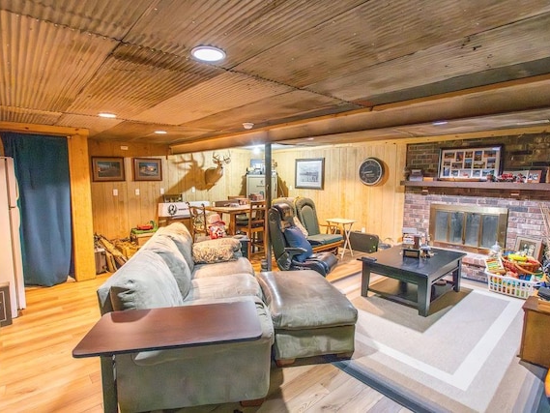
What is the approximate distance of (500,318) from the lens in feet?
10.3

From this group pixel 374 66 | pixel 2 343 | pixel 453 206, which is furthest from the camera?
pixel 453 206

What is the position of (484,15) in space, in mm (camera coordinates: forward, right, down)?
(1148, 779, -708)

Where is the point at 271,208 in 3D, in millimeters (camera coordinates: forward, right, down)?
(4054, -54, 26)

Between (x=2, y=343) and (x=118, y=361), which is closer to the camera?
(x=118, y=361)

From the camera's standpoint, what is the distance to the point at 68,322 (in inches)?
119

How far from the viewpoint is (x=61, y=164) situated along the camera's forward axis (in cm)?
397

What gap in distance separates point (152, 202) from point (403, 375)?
513 cm

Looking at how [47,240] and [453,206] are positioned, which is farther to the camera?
[453,206]

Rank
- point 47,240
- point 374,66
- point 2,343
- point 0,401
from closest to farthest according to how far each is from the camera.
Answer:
point 374,66, point 0,401, point 2,343, point 47,240

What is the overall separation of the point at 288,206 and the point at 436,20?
307 centimetres

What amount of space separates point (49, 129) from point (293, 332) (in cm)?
380

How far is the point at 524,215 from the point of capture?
4.14 metres

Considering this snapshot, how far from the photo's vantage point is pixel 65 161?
3.99 m

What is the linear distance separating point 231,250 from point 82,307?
1766mm

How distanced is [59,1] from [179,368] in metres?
1.83

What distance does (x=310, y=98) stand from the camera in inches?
93.6

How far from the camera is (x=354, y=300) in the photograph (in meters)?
3.56

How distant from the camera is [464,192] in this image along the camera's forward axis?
15.2 feet

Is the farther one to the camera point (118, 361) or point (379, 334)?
point (379, 334)

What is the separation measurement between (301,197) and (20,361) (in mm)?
3934

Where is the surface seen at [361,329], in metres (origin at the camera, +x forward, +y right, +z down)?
(2.92, 0.82, 1.17)

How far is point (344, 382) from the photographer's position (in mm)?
2183
